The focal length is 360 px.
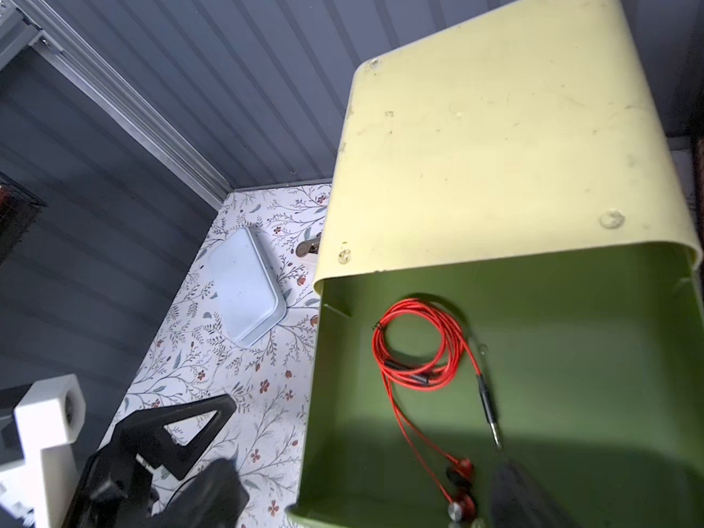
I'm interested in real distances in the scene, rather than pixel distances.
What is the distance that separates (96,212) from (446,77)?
0.61m

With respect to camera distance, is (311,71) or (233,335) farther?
(233,335)

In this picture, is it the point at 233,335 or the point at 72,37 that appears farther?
the point at 72,37

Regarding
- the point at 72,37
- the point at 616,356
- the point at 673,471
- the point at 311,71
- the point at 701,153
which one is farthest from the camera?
the point at 72,37

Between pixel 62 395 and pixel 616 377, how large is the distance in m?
0.31

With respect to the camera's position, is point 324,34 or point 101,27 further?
point 101,27

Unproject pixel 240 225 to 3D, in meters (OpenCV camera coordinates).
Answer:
(-0.211, -0.068, 0.705)

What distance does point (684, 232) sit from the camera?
0.14m

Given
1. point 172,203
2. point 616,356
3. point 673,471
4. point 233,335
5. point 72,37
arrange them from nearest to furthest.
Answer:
point 673,471 → point 616,356 → point 233,335 → point 72,37 → point 172,203

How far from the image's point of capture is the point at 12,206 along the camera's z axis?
42.3 centimetres

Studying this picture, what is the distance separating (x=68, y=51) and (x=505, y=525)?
0.76 metres

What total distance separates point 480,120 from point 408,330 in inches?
5.30

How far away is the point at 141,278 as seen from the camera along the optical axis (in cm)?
67.8

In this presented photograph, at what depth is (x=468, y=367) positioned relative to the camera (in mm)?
225

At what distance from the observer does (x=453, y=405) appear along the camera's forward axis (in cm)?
22.2

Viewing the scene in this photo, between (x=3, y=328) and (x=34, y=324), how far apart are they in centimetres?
3.3

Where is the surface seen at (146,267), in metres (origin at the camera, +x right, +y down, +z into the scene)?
(-0.378, 0.007, 0.687)

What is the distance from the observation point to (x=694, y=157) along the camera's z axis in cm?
36.7

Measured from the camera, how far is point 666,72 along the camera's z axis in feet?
1.15

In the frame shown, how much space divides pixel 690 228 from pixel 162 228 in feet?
2.48

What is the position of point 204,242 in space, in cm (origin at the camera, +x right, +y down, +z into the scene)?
(-29.3, -3.9, 73.8)

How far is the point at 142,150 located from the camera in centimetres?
68.1

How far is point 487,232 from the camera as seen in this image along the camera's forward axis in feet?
0.60
